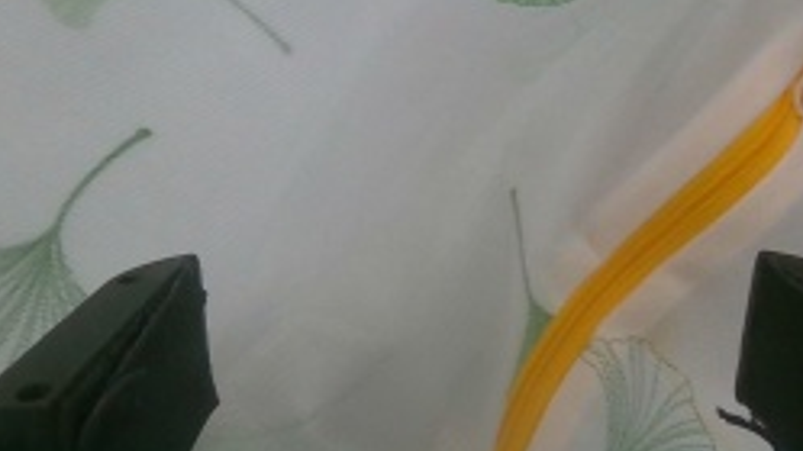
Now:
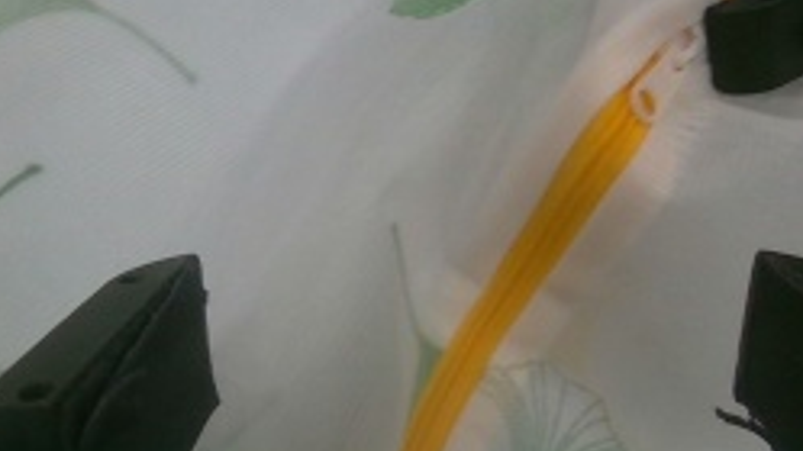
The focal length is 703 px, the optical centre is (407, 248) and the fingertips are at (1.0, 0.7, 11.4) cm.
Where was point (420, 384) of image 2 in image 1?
[528, 347]
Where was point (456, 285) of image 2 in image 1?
[576, 252]
